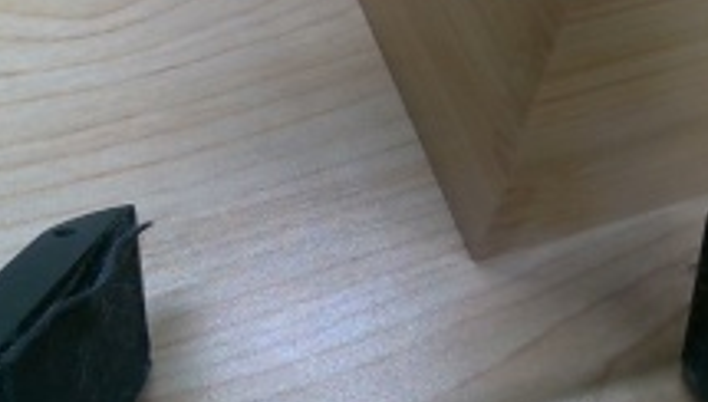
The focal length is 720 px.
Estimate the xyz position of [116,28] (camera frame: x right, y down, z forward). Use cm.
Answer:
(-4.4, -3.2, 13.2)

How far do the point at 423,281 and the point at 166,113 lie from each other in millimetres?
53

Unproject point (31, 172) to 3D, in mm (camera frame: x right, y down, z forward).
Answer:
(-53, -5, 117)

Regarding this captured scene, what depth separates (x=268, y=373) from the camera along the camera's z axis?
10.2cm

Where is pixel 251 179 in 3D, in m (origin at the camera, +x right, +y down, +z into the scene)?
(-0.017, -0.003, 0.117)

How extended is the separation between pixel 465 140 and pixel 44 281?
51 mm

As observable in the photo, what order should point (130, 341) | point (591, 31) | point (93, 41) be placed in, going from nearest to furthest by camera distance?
point (591, 31) → point (130, 341) → point (93, 41)

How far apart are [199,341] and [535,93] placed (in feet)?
0.20

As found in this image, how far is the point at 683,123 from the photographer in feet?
0.27

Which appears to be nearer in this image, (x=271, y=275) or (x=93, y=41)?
(x=271, y=275)

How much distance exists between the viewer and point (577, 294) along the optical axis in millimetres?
108

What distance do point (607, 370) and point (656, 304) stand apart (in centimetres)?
1.3

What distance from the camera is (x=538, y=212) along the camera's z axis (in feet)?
0.30

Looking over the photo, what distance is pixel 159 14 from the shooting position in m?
0.13

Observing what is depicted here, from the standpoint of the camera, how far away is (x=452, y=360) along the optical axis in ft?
0.34

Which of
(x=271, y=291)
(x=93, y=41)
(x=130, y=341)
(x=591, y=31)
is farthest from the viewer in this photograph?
(x=93, y=41)

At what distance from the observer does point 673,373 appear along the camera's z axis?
0.10 metres

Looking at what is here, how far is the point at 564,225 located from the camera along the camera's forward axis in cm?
10.8

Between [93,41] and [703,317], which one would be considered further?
[93,41]

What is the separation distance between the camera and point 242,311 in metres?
0.11

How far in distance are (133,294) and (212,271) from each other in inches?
0.99

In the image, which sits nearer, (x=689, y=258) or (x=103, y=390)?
(x=103, y=390)
